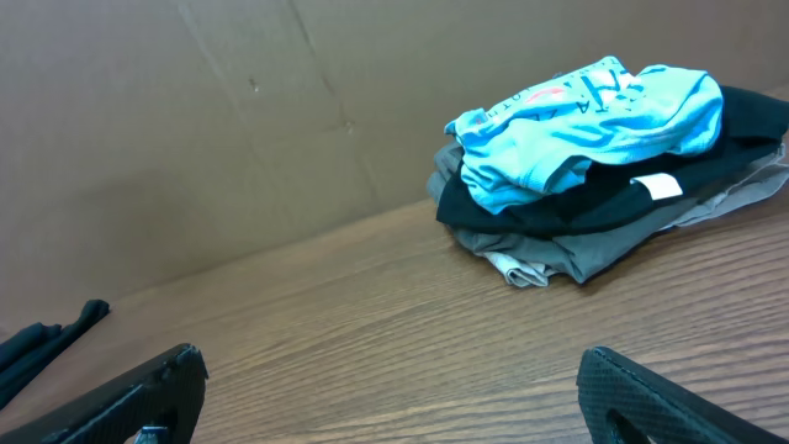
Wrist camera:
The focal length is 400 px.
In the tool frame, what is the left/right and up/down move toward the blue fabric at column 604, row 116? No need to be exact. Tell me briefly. Slide 0.19 m right and 0.01 m up.
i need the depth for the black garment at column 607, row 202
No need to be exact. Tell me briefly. That's 0.35 m.
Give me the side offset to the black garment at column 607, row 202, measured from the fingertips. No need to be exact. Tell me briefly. About 0.19 m right, I think.
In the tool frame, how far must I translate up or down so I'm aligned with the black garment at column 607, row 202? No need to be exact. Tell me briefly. The gripper should go 0.06 m down.
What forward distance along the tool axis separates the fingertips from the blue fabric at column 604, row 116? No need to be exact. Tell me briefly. Roughly 0.29 m ahead of the tips.
